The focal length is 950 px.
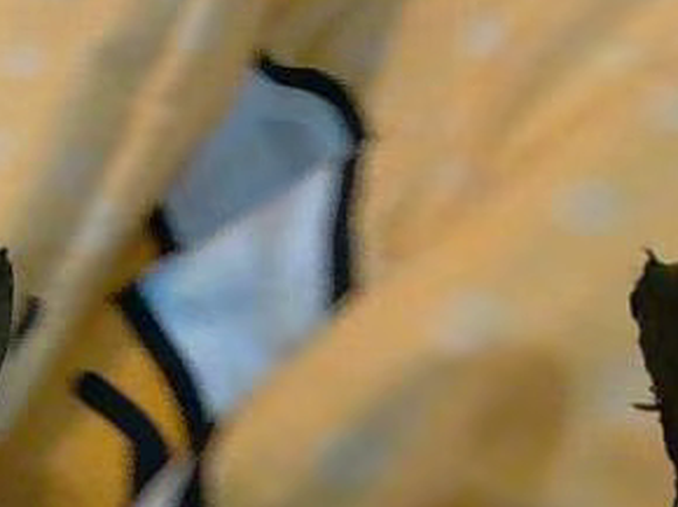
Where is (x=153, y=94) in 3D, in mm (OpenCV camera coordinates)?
(-36, -31, 183)

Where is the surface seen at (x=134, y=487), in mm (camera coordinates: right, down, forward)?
(-36, 41, 166)

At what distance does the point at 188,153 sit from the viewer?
197mm

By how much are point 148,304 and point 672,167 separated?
0.095 meters

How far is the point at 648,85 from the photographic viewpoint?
0.166 meters

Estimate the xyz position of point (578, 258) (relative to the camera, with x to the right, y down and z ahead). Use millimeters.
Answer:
(35, 1, 144)

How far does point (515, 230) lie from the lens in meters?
0.150

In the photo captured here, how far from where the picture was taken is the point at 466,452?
5.52 inches

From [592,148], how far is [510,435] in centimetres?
4.8

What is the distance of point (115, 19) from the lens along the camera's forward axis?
197 mm

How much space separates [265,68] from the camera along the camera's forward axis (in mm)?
216

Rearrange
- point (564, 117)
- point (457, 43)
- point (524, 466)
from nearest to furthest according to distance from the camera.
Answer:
point (524, 466) → point (564, 117) → point (457, 43)

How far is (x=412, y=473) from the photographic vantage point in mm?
141

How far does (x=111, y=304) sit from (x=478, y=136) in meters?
0.078

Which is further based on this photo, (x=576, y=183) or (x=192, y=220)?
(x=192, y=220)

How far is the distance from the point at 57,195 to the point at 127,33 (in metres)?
0.043

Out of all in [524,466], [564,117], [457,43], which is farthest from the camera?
[457,43]

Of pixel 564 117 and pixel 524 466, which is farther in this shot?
pixel 564 117

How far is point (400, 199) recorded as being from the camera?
186mm

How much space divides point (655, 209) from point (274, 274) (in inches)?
2.73

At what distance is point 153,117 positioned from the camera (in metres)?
0.184

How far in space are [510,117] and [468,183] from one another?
0.016 metres
